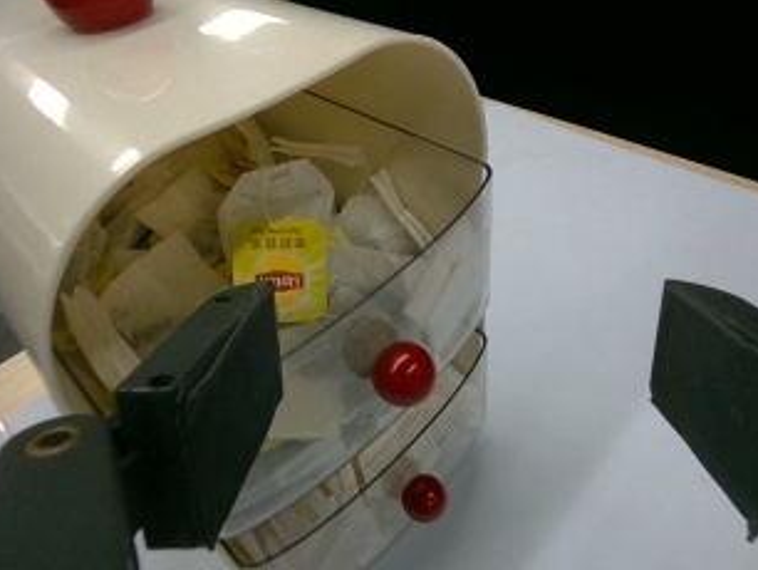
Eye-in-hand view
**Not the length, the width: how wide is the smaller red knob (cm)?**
1.7 centimeters

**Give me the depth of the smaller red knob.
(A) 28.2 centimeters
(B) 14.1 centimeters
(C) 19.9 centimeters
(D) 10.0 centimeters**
C

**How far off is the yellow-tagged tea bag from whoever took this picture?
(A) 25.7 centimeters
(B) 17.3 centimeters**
B

